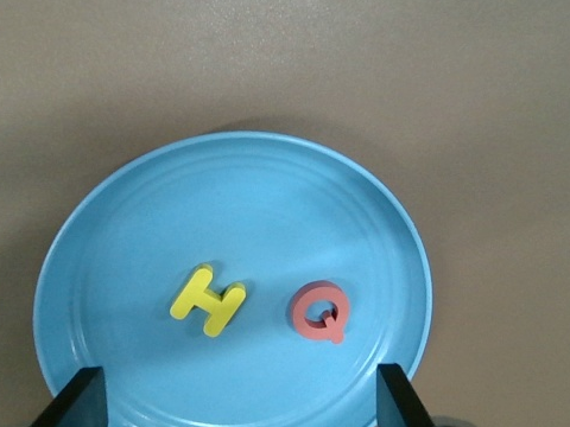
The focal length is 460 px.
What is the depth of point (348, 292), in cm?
25.2
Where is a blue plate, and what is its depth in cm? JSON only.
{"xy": [103, 261], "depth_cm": 22.8}
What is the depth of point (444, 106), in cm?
23.6
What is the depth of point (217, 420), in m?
0.263
